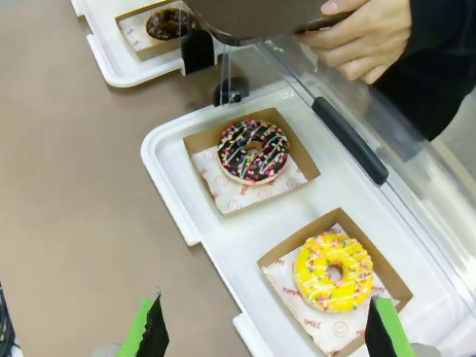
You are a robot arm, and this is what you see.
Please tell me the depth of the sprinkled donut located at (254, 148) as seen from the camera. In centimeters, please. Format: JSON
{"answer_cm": 48.0}
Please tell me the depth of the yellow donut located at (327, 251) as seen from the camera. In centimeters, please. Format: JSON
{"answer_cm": 41.9}
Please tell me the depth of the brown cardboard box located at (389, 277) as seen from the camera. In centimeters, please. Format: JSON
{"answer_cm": 42.1}
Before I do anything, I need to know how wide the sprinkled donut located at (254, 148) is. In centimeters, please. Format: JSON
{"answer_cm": 9.1}
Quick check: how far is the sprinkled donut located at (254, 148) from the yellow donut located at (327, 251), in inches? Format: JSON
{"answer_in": 6.4}
